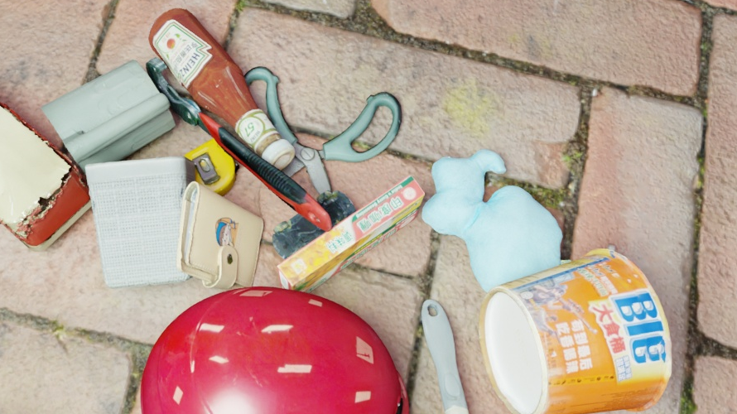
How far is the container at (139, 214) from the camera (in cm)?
71.8
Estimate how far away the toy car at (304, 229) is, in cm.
76.4
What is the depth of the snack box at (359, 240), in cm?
73.9
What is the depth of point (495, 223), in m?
0.741
